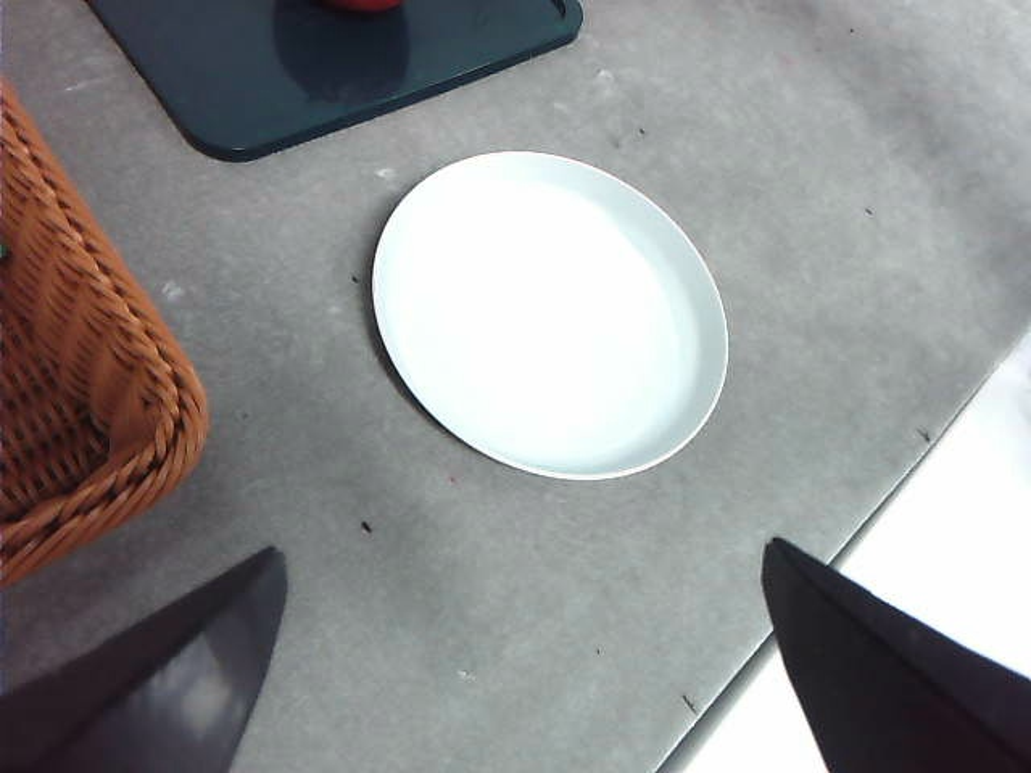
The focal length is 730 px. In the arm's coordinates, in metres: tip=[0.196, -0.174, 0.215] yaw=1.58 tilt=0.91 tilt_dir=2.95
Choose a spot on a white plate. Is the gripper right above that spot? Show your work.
White plate: pixel (548, 314)
Going straight down, the gripper lands at: (407, 707)
Gap right in the picture ≈ 0.057 m
Gap up in the picture ≈ 0.186 m
Picture right, in the arm's axes = (cos(yaw), sin(yaw)) = (cos(1.58), sin(1.58)) = (-0.009, 1.000)
Picture up, in the arm's axes = (-sin(yaw), cos(yaw)) = (-1.000, -0.009)
Move = gap right × picture right + gap up × picture up = 0.057 × (-0.009, 1.000) + 0.186 × (-1.000, -0.009) = (-0.187, 0.055) m
Goal = tip + move = (0.196, -0.174) + (-0.187, 0.055) = (0.009, -0.119) m
Length of the move = √((-0.187)² + 0.055²) = 0.195 m
Lined up (within 0.02 m)? 0.195 ≥ 0.02, so no
